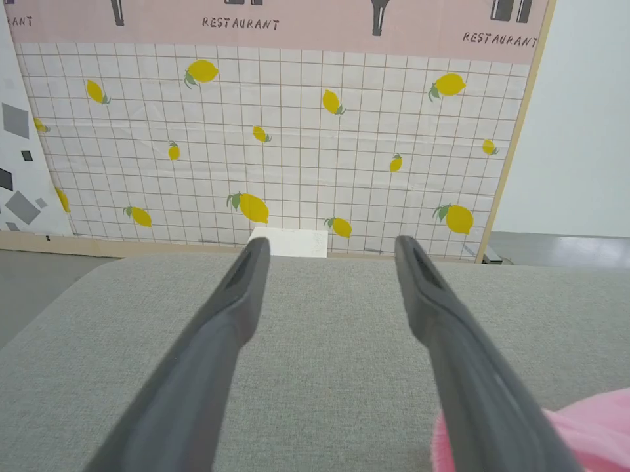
<question>I need to know: is pixel (62,191) nearer the camera than pixel (478,132) is?</question>
<answer>no</answer>
<question>how far apart pixel (609,250) and the lemon-print grid @ (268,144)
Give it in centimeters.</question>
<answer>126.5 centimetres</answer>
<question>Find the real distance, not the image one, between pixel (478,132) and pixel (62,191). Give it in centimeters.</question>
<answer>116.6 centimetres</answer>
<question>Depth check: which is nearer the camera, pixel (622,292) or pixel (222,86)?</question>
<answer>pixel (622,292)</answer>
<question>Is the lemon-print grid @ (268,144) farther from the camera than pixel (12,253)?</question>
<answer>no</answer>
<question>What's the spatial distance between pixel (12,253) and pixel (222,86)? Give it in centimeters.</question>
<answer>94.8 centimetres</answer>
<question>what depth is pixel (238,62) at
Give it in centimeters.</question>
<answer>73.3 centimetres</answer>
<question>What distance is pixel (609,250) from the camera at? Give it in centimeters.</question>
<answer>111.8 centimetres</answer>
